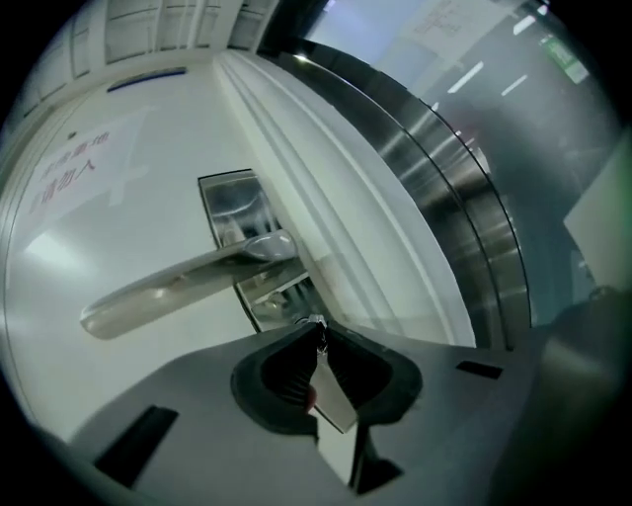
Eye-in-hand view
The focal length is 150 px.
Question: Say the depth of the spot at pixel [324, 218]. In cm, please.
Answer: roughly 15.6 cm

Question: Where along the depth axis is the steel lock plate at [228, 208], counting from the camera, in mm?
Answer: roughly 138 mm

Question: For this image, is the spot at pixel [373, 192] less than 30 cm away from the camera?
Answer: yep

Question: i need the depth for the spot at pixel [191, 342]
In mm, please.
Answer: roughly 89 mm

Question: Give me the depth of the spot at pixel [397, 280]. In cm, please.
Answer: roughly 15.7 cm

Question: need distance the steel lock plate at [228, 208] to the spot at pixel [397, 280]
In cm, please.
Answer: roughly 20.1 cm

